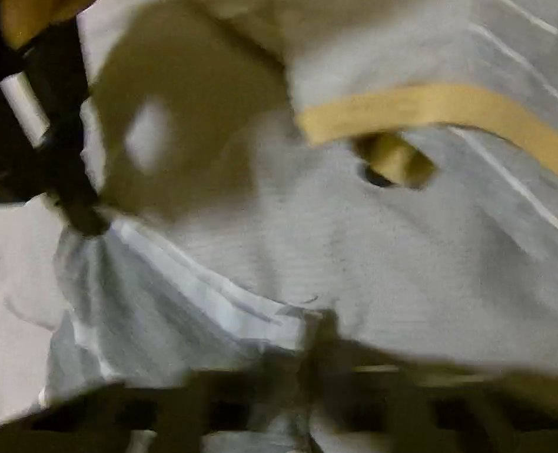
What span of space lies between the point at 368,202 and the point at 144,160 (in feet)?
0.382

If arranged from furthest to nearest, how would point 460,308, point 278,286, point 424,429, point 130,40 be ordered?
1. point 130,40
2. point 278,286
3. point 460,308
4. point 424,429

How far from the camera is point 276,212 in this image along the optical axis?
161 millimetres

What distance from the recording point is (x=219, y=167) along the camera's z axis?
18.1 cm

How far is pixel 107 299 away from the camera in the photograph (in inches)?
7.58

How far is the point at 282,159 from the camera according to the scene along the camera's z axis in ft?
0.543

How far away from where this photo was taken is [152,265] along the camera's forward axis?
0.187m

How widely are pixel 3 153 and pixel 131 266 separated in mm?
80

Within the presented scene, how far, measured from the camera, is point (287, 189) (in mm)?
161

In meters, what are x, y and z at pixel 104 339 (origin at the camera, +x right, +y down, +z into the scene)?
(-0.082, 0.051, 0.189)

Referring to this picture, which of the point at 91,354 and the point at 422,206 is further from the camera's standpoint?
the point at 91,354

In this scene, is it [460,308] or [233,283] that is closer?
[460,308]

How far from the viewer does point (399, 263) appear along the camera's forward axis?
128 mm

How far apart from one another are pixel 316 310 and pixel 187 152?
0.096 meters

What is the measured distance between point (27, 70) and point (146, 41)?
0.091 metres

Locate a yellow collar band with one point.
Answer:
(510, 126)

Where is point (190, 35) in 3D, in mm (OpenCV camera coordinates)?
(-47, -100, 213)

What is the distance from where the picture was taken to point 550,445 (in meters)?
0.059
